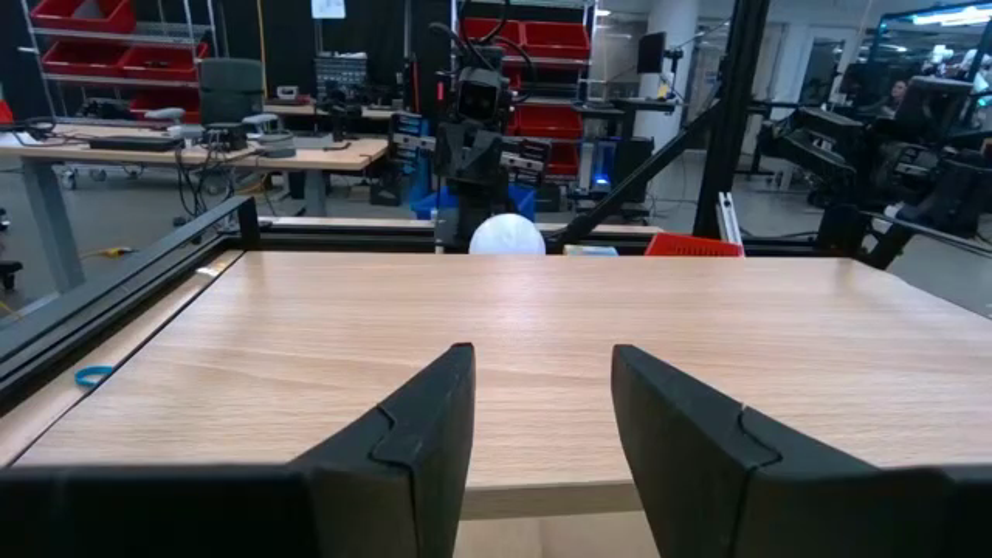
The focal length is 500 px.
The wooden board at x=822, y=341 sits 194 mm from the gripper's fingertips.
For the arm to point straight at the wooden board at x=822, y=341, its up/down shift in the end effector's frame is 52 mm down.
